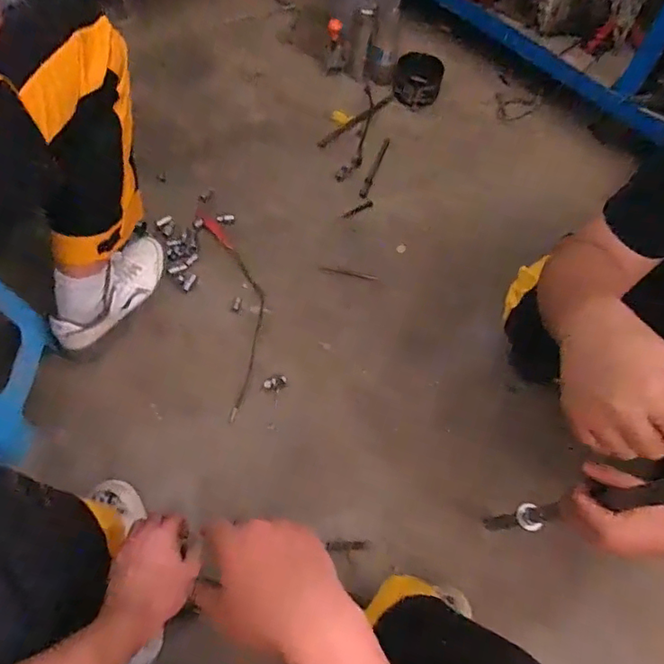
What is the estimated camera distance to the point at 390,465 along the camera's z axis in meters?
1.065

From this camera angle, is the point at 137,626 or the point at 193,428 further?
the point at 193,428

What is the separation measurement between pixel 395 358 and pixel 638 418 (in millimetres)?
783

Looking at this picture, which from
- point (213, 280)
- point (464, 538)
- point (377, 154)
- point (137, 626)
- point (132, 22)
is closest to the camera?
point (137, 626)

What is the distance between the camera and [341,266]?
1.240m

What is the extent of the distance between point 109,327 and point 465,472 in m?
0.754

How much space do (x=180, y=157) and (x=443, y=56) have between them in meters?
0.805

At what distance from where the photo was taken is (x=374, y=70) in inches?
56.71

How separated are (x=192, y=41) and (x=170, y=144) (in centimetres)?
47.2

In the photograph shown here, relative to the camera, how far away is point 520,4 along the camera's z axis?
133.2 cm

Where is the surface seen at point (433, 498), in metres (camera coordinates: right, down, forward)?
(0.199, 0.326, 1.020)

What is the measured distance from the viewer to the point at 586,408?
40.2cm

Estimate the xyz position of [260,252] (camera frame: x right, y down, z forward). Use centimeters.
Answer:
(-16.7, -18.6, 121.3)

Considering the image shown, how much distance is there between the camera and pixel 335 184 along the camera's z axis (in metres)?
1.318

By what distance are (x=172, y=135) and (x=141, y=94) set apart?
0.455 feet

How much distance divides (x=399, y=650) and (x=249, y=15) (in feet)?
5.890

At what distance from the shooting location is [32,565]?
0.527 meters

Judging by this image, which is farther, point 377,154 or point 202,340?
point 377,154

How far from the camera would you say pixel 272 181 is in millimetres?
1311

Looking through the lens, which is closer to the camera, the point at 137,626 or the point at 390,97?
the point at 137,626

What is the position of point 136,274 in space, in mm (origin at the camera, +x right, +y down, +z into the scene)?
(-399, -116, 1058)

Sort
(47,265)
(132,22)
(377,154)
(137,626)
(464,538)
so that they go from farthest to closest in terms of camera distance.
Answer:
(132,22) > (377,154) > (464,538) > (47,265) > (137,626)

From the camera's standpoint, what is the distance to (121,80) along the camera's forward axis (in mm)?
789
